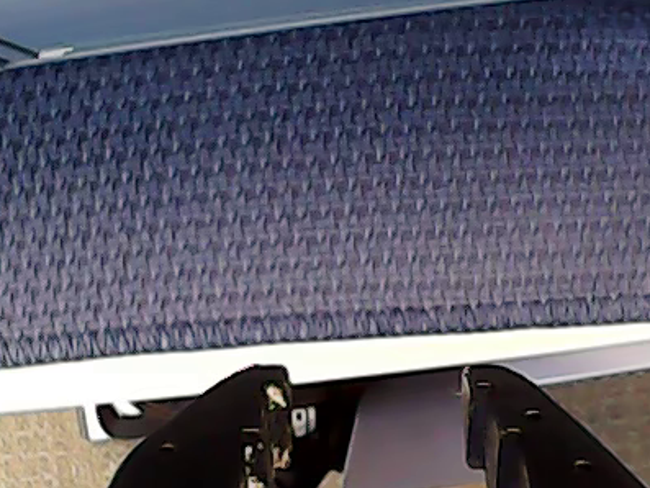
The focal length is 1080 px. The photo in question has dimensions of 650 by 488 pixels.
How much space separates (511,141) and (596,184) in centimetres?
2.8

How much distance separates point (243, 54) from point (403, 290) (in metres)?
0.08

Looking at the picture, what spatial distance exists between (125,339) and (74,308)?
0.060 feet

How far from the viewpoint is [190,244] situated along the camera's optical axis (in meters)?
0.32

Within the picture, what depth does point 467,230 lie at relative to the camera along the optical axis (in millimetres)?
317

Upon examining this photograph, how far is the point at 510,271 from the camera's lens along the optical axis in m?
0.32

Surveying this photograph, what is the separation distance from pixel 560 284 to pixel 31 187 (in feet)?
0.53

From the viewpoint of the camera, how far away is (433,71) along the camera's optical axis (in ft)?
1.02

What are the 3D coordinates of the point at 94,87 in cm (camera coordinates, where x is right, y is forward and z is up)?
(-6.9, 31.7, 4.6)

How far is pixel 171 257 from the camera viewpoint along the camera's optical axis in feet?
1.06

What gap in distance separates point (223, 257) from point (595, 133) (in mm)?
116

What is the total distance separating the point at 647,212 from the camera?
0.31 meters

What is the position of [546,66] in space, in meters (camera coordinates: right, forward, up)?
(0.065, 0.310, 0.052)

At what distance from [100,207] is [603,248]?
0.15 metres

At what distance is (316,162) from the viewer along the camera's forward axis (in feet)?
1.04

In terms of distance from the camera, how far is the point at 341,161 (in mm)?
316

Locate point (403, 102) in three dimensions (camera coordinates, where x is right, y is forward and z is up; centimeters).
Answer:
(2.3, 31.3, 4.1)

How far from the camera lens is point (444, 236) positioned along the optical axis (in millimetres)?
317
